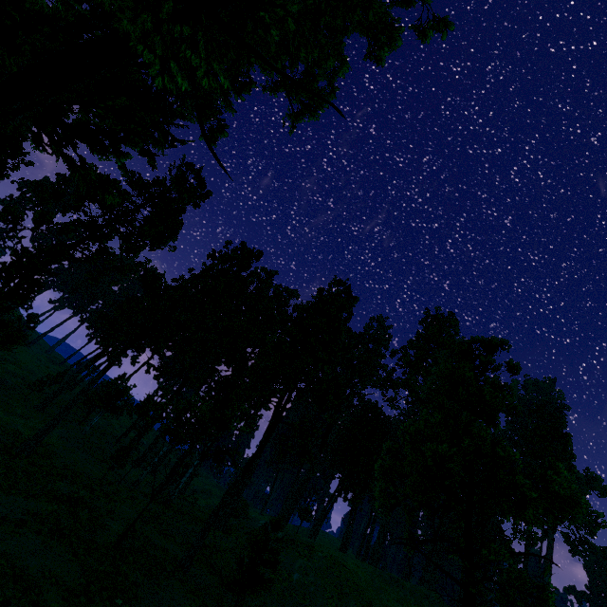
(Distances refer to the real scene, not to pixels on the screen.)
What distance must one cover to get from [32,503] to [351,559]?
31.3m

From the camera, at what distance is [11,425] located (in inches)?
1099

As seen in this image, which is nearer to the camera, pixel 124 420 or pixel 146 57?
pixel 146 57

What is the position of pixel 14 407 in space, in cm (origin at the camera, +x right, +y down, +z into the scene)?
(-3313, 1191, 3481)

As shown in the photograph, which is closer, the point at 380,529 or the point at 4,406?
the point at 4,406

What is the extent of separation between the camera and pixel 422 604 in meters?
31.1

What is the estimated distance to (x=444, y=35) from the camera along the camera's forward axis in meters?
17.7

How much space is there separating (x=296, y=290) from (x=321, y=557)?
39269mm

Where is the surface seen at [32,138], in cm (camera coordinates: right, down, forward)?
(-1825, -1109, 2045)

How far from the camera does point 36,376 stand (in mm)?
50656

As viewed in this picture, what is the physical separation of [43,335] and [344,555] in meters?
74.6

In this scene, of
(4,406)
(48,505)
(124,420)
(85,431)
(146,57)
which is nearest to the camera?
(146,57)

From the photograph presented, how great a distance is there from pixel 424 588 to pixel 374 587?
25.5 feet

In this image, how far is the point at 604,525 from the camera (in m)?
12.0

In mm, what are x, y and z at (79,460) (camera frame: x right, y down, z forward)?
(-22334, 15629, 30219)

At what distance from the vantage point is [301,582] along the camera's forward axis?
24.9m

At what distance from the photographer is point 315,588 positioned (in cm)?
2491

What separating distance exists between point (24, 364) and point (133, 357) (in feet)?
59.4

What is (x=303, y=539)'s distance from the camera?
107ft

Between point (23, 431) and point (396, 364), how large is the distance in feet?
165

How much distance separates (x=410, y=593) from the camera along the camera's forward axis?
104 feet

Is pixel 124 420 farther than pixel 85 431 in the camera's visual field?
Yes

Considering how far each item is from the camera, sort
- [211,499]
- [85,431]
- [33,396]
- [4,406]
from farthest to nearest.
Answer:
1. [211,499]
2. [33,396]
3. [85,431]
4. [4,406]
